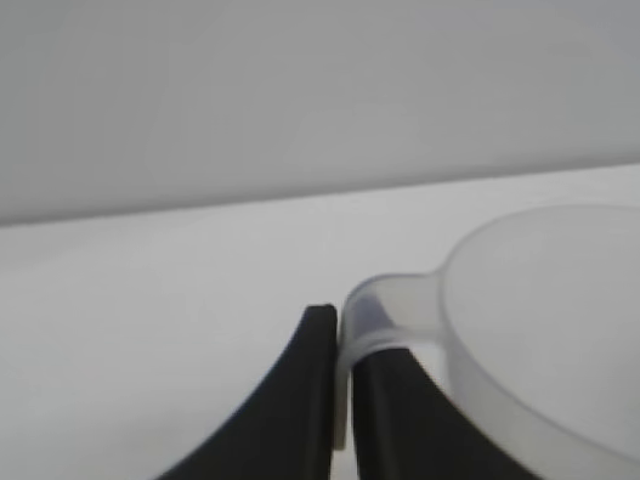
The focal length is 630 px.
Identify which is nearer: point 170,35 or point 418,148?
point 170,35

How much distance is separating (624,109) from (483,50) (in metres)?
0.11

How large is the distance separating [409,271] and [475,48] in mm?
128

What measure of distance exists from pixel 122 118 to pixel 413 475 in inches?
12.03

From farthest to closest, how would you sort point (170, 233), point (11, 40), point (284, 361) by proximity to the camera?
point (170, 233), point (11, 40), point (284, 361)

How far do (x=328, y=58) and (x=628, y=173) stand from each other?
0.22m

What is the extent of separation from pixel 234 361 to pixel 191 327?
0.03m

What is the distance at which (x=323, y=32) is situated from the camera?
32.0cm

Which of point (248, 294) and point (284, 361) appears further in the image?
point (248, 294)

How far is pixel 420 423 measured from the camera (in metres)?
0.08

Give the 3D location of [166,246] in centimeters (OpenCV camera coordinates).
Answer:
(-8.6, 0.3, 35.8)

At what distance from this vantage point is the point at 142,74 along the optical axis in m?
0.32

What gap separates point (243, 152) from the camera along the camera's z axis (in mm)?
363

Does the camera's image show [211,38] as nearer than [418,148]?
Yes

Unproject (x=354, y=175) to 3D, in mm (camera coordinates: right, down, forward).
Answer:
(21, -40, 388)

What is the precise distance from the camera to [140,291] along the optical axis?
32.7 centimetres

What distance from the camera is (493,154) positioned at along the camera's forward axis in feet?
1.28

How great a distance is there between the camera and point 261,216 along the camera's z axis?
1.242 ft

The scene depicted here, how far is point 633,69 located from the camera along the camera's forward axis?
0.36 m

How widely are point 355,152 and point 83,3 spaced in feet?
0.54

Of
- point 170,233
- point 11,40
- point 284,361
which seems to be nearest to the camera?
point 284,361

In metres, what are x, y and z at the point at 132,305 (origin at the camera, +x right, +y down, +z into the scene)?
(-0.093, 0.032, 0.319)

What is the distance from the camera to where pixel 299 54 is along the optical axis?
32.7cm
